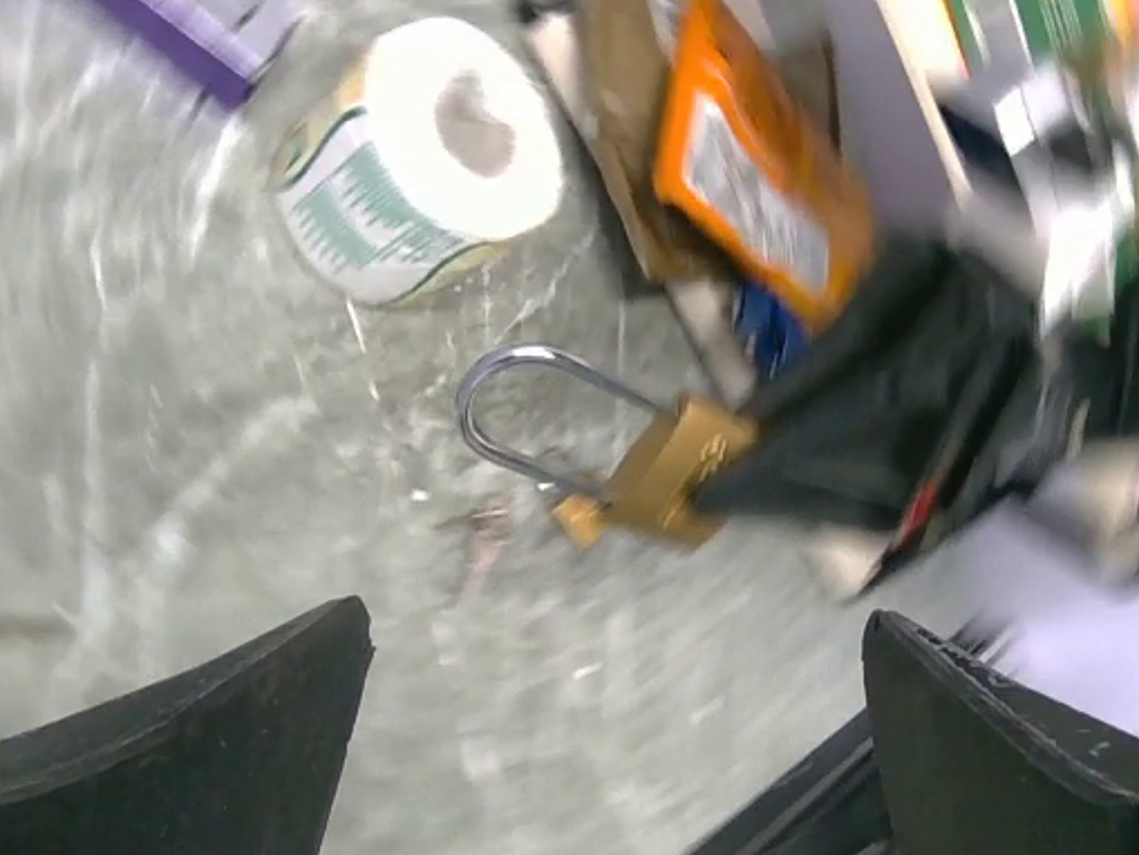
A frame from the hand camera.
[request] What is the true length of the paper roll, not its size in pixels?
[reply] Best guess, 134mm.
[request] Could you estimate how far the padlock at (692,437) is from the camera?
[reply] The camera is 300mm from the padlock at (692,437).
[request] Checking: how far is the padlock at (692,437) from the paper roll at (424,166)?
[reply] I'd say 171mm.
